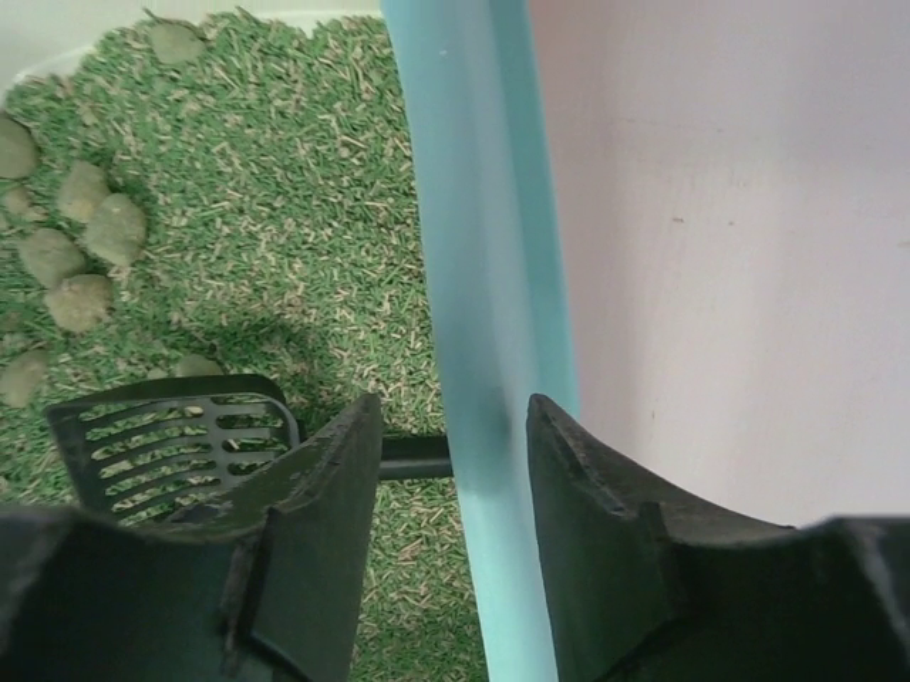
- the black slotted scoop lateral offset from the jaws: 15.6 centimetres left
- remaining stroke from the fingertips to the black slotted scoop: 5.4 centimetres
